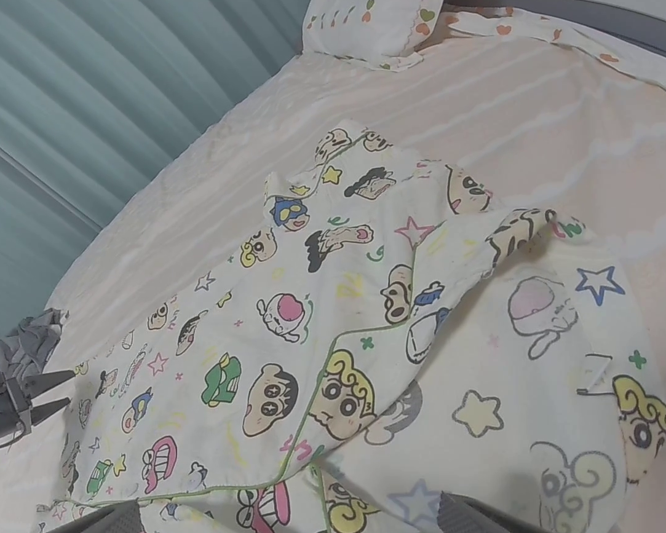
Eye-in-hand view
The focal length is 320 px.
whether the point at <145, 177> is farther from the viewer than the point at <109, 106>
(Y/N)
Y
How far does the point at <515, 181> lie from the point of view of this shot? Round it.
9 in
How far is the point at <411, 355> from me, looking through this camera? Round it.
6 in
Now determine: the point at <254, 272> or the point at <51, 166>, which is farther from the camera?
the point at <51, 166>
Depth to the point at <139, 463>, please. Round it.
8 in
